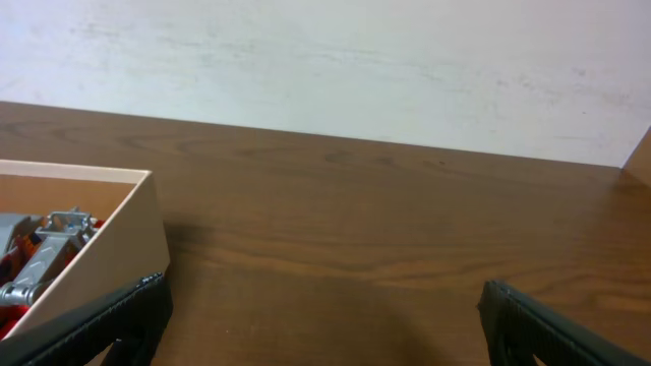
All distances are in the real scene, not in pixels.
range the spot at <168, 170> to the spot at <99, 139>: 0.159 m
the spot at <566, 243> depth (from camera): 0.399 m
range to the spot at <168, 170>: 0.463 m
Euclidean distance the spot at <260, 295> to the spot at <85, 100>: 0.558 m
